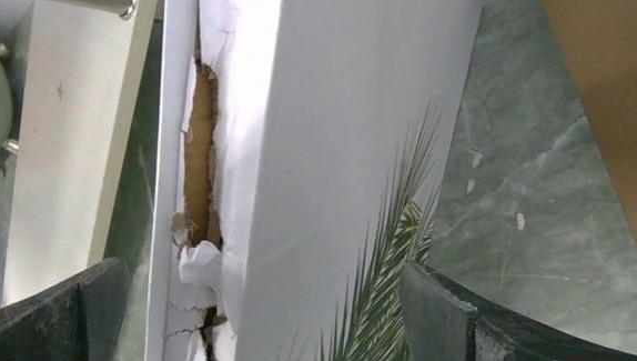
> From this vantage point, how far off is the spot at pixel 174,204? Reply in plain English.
The distance from the camera to the spot at pixel 174,204 is 0.142 m.
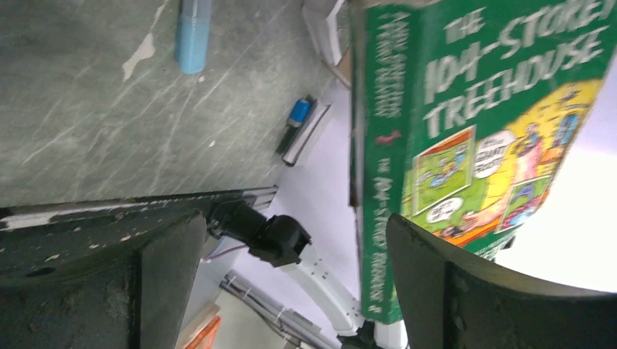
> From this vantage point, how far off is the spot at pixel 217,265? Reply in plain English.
The distance from the camera to the spot at pixel 217,265 is 0.734 m.
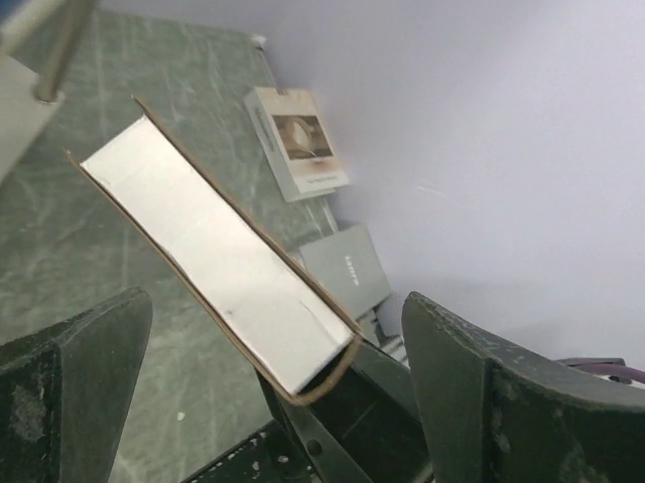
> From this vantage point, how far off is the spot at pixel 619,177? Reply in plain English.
The distance from the camera to the spot at pixel 619,177 is 0.607 m.
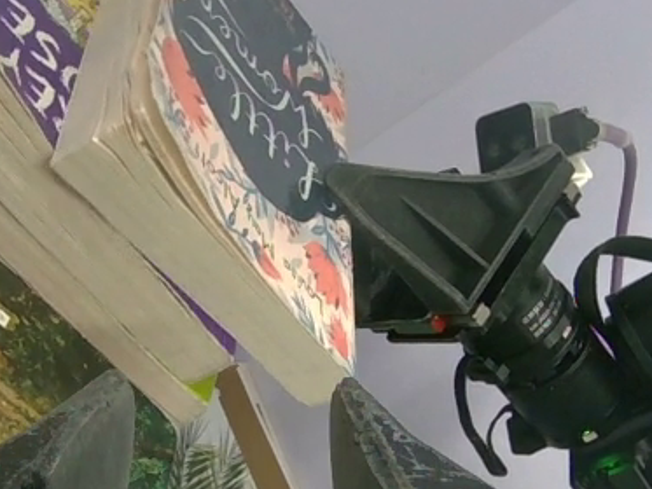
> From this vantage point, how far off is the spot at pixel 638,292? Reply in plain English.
The distance from the camera to the spot at pixel 638,292 is 0.367 m.
